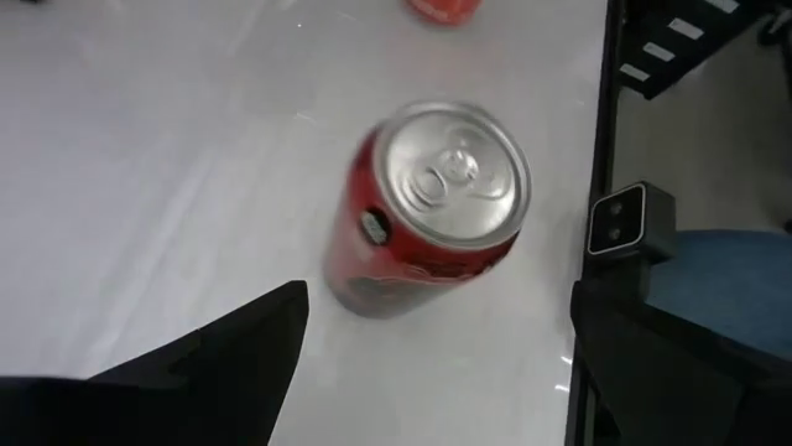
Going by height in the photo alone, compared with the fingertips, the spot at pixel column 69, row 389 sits lower.
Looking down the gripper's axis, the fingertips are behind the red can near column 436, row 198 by 2 cm.
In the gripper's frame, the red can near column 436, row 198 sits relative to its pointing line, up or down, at 2 cm up.
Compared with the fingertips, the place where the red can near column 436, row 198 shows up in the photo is higher.
